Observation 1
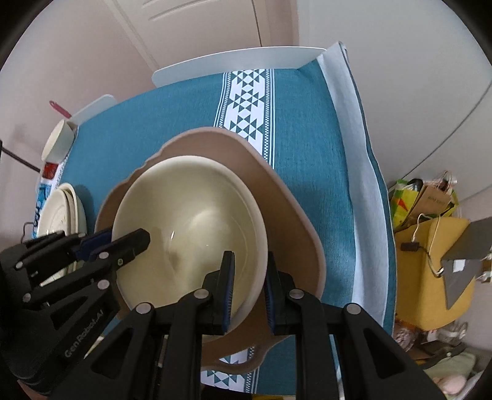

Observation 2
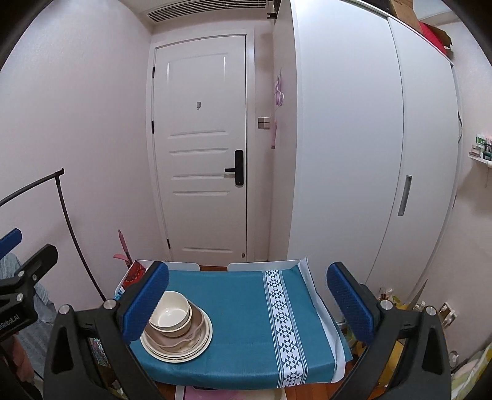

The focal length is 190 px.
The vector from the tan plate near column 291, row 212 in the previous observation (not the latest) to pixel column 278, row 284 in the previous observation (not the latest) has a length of 0.038 m.
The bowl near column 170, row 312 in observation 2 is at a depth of 0.474 m.
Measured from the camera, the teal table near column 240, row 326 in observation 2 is 0.463 m away.
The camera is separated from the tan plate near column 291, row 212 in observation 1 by 0.098 m.
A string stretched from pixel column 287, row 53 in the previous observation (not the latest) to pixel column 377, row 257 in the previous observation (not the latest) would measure 0.260 m.
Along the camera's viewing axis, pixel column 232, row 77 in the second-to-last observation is 0.220 m out.
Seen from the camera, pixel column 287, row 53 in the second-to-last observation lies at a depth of 0.185 m.
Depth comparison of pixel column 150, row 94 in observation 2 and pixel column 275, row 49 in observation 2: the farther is pixel column 150, row 94 in observation 2.
